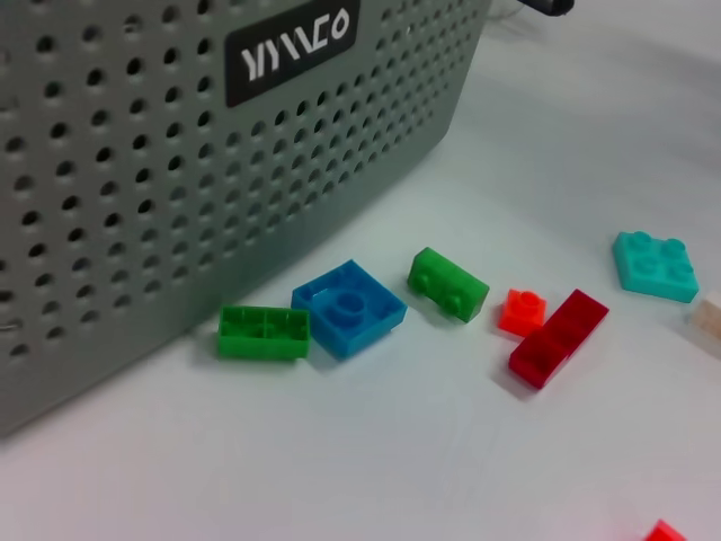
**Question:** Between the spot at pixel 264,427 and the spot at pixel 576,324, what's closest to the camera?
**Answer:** spot at pixel 264,427

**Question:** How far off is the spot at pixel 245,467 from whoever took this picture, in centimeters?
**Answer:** 21.6

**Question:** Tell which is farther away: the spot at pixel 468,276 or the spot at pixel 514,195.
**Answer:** spot at pixel 514,195

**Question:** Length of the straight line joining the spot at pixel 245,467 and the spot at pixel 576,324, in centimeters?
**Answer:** 14.1

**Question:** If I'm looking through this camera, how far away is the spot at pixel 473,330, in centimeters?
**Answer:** 27.6

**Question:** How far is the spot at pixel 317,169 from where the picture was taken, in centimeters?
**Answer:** 25.0

